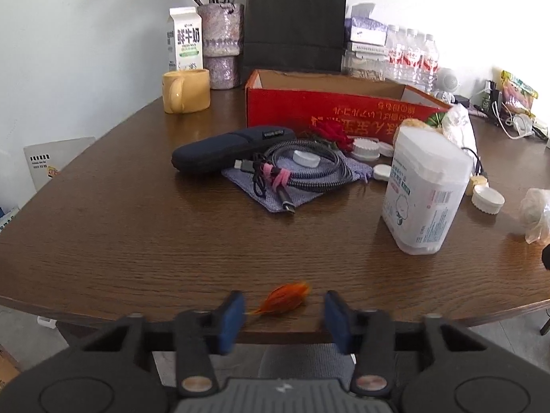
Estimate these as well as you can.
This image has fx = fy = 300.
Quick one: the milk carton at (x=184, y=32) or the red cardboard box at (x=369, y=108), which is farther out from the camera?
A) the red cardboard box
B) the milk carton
B

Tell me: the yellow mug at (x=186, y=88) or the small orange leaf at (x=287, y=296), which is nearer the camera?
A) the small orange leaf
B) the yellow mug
A

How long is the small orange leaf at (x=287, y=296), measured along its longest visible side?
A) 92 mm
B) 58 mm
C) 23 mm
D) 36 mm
D

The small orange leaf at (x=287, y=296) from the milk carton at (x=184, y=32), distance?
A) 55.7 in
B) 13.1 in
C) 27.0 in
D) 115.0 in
C

